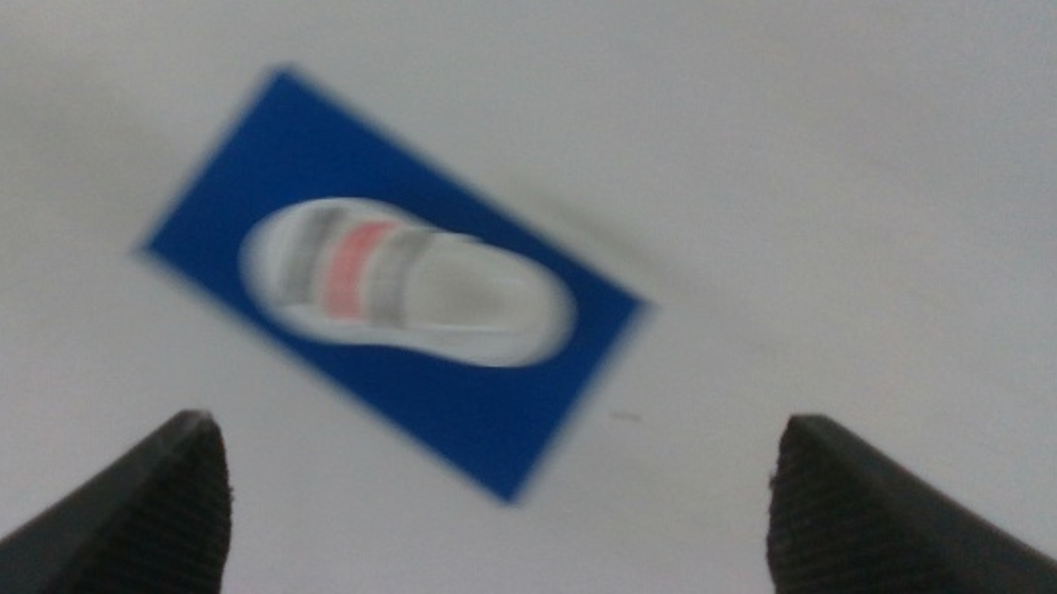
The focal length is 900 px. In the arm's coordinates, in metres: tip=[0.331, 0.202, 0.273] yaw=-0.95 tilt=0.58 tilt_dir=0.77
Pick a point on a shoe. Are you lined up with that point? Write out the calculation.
Shoe: at (405, 284)
Going straight down, the gripper lands at: (535, 448)
Gap right in the image ≈ -0.049 m
Gap up in the image ≈ 0.063 m
Image right, in the arm's axes = (cos(yaw), sin(yaw)) = (cos(-0.95), sin(-0.95)) = (0.582, -0.813)
Image up, in the arm's axes = (-sin(yaw), cos(yaw)) = (0.813, 0.582)
Move = gap right × image right + gap up × image up = -0.049 × (0.582, -0.813) + 0.063 × (0.813, 0.582) = (0.023, 0.077) m
Target = tip + move = (0.331, 0.202) + (0.023, 0.077) = (0.354, 0.279) m
Distance to move = √(0.023² + 0.077²) = 0.080 m
Lined up (within 0.02 m)? 0.080 ≥ 0.02, so no
